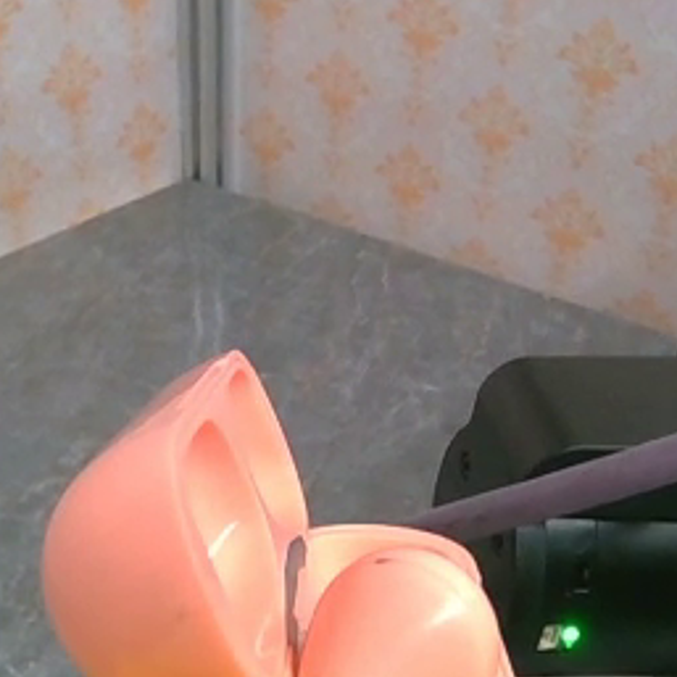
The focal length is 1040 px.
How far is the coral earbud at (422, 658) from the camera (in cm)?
7.9
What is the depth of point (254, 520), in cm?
8.9
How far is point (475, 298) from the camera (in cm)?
74.3
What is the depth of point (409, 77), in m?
0.806
